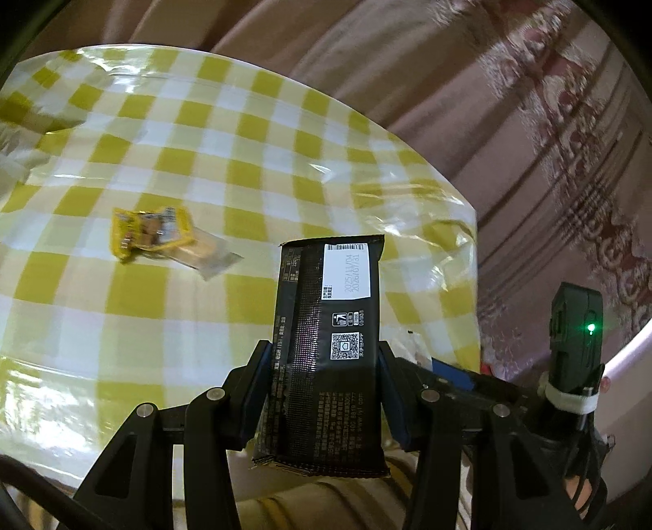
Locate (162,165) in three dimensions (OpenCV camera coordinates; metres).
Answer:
(-0.223, -0.163, 0.275)

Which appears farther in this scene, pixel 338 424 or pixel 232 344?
pixel 232 344

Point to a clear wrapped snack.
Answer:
(208, 259)

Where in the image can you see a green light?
(591,327)

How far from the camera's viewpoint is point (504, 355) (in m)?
1.333

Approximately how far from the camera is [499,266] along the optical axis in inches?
43.68

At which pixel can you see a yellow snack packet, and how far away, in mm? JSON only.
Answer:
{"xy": [149, 232], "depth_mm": 196}

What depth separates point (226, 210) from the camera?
0.966ft

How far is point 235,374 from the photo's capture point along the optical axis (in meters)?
0.090

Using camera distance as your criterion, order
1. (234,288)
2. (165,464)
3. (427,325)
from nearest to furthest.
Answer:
(165,464)
(234,288)
(427,325)

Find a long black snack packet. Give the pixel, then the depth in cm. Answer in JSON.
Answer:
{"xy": [330, 334], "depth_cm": 11.3}

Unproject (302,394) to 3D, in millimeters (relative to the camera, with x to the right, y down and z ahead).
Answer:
(-8, 49, 101)

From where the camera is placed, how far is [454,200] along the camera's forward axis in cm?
38.7

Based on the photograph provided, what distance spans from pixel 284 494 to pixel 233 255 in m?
0.231

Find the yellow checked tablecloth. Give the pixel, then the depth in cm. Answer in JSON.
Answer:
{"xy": [196, 163], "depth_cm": 30.8}

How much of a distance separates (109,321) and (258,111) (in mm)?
416

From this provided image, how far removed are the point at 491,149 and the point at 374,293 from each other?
2.635 feet

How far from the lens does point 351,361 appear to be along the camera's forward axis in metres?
0.105

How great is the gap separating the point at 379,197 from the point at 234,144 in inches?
10.62

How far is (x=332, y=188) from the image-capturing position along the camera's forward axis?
43.7cm

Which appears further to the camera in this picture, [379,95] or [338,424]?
[379,95]

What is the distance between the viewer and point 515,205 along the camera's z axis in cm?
74.9
